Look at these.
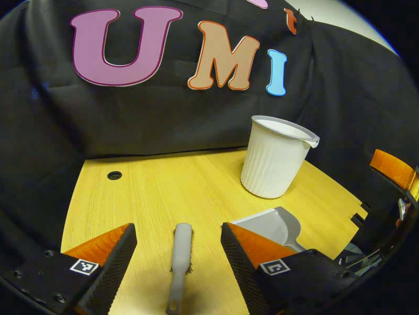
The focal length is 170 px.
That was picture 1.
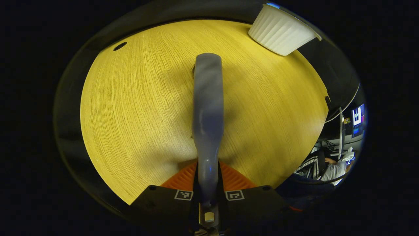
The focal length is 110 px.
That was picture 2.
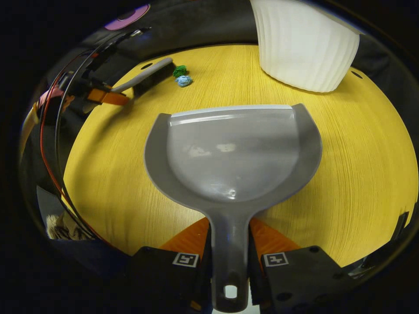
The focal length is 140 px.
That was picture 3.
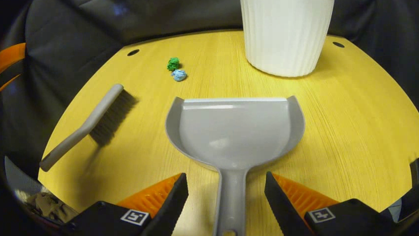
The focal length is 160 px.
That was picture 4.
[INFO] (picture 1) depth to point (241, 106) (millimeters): 599
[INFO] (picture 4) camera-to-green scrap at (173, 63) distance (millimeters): 365
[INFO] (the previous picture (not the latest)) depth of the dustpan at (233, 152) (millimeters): 174
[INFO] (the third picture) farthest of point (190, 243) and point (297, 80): point (297, 80)
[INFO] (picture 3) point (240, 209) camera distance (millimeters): 127
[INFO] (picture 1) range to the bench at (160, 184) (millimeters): 468
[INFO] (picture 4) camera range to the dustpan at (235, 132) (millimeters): 231
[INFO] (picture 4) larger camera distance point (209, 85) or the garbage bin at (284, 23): point (209, 85)
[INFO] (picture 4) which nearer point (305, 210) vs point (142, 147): point (305, 210)
